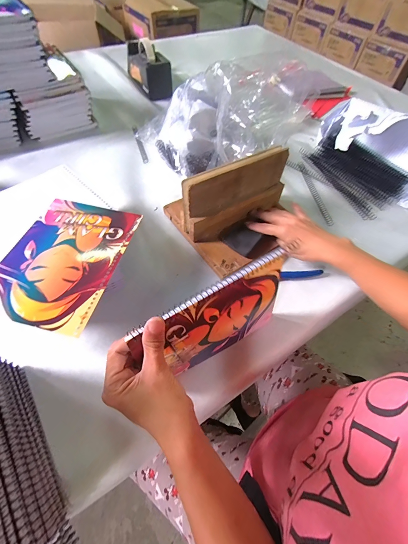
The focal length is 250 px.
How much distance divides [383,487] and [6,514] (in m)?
0.288

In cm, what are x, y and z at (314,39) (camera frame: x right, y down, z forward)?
(70.8, -148.7, 162.1)

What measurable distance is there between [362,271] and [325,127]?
17.50 inches

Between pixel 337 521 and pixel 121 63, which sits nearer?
pixel 337 521

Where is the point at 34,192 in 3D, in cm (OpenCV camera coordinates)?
(-27.0, -12.6, 40.2)

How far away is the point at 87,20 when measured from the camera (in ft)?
4.080

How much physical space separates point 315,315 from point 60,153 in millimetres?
640

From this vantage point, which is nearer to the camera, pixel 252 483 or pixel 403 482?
pixel 403 482

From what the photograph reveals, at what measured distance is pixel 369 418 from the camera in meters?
0.249

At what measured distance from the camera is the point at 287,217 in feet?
1.421

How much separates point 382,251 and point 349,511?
46.4 centimetres

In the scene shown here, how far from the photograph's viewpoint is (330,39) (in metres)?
1.553

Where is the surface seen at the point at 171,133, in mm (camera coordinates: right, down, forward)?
(-72, -307, 561)

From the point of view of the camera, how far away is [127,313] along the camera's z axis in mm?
401

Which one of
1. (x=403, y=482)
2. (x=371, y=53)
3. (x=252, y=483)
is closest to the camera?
(x=403, y=482)

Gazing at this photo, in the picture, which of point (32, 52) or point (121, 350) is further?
point (32, 52)

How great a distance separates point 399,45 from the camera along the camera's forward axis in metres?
1.317

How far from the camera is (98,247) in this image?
13.71 inches

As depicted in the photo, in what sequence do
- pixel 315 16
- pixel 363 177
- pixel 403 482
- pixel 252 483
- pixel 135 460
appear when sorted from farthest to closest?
pixel 315 16 → pixel 363 177 → pixel 252 483 → pixel 135 460 → pixel 403 482

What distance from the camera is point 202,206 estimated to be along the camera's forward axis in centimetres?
42.3

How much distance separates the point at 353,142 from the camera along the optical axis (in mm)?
619

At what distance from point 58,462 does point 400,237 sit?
680 mm

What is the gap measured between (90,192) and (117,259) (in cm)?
14.7
